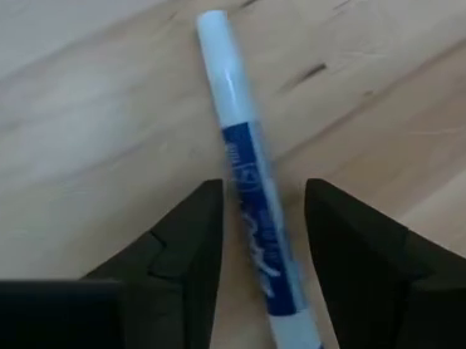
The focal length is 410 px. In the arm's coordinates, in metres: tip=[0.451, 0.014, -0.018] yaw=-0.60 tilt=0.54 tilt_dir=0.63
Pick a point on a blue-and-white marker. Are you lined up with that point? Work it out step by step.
Blue-and-white marker: at (246, 201)
Going straight down, the gripper lands at: (267, 200)
Gap right in the picture ~ -0.009 m
Gap up in the picture ~ 0.000 m
Picture right, in the arm's axes = (cos(yaw), sin(yaw)) = (cos(-0.60), sin(-0.60)) = (0.825, -0.565)
Picture up, in the arm's axes = (-sin(yaw), cos(yaw)) = (0.565, 0.825)
Move = gap right * picture right + gap up * picture up = -0.009 * (0.825, -0.565) + 0.000 * (0.565, 0.825) = (-0.007, 0.005) m
Target = tip + move = (0.451, 0.014) + (-0.007, 0.005) = (0.444, 0.019) m
Distance to move = sqrt((-0.007)**2 + 0.005**2) = 0.009 m
Lined up (within 0.02 m)? 0.009 < 0.02, so yes
